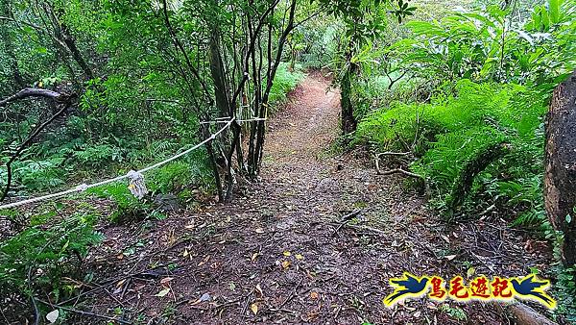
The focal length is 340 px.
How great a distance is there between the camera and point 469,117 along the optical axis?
122 inches

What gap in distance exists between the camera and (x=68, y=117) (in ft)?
23.6

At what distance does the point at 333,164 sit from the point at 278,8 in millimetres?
2556

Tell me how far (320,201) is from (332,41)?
7.31m

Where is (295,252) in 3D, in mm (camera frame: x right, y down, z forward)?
(55, 682, 2561)

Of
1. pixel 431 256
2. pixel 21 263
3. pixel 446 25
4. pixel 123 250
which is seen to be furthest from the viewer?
pixel 446 25

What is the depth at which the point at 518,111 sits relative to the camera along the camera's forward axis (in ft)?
8.66

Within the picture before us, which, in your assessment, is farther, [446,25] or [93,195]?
[93,195]

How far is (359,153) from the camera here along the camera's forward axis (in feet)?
18.5

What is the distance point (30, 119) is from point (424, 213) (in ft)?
25.5

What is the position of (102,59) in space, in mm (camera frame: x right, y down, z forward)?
(-4077, -2265, 7395)

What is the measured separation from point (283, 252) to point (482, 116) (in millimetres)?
2130

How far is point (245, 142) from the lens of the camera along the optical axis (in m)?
6.56

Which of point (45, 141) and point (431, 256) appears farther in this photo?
point (45, 141)

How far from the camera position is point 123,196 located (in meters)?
3.35

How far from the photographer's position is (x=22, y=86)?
696cm

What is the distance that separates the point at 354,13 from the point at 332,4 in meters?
0.24

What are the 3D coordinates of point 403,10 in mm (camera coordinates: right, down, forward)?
(951, -1251, 2770)

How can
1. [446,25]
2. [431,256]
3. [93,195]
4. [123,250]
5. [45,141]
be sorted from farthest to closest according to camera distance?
[45,141]
[93,195]
[446,25]
[123,250]
[431,256]

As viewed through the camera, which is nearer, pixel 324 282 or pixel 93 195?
pixel 324 282

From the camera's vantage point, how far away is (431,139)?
13.9 feet

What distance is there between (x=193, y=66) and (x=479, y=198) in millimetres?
2886

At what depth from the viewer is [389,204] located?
3.39 metres
